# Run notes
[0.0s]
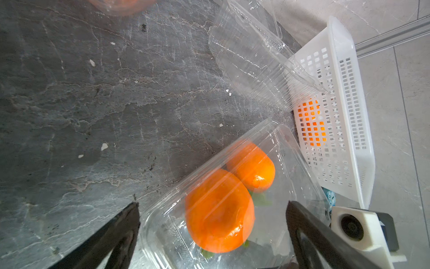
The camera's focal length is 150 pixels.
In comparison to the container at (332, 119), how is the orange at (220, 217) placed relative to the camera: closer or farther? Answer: closer
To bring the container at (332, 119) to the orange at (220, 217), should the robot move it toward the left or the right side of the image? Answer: left
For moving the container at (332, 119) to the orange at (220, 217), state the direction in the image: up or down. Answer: down
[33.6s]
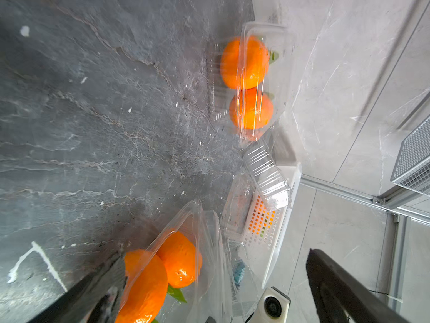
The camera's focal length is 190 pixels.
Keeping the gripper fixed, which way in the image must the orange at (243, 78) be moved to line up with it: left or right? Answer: left
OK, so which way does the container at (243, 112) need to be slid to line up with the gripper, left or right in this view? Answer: left
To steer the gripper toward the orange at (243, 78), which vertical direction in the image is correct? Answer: up
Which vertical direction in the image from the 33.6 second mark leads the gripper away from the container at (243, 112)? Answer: down
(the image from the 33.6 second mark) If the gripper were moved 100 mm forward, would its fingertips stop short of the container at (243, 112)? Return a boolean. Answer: True
